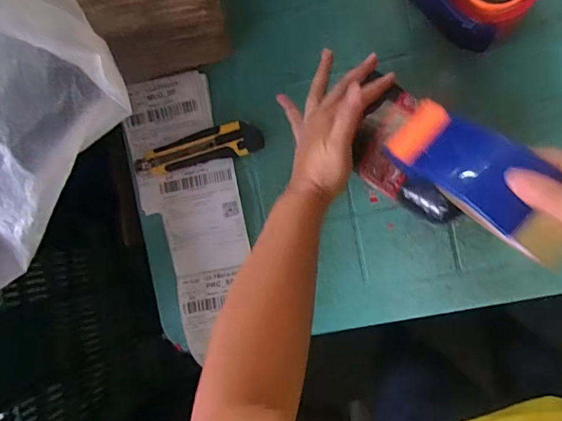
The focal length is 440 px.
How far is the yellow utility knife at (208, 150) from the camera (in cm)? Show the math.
Edges: (135, 161), (263, 133)
Actual size across the line of sight ~ 15.8 cm
Size in the image = sqrt((263 - 135)**2 + (161 - 133)**2) = 131 px
Depth = focal length * actual size / size in the image = 440 * 15.8 / 131 = 53.1 cm
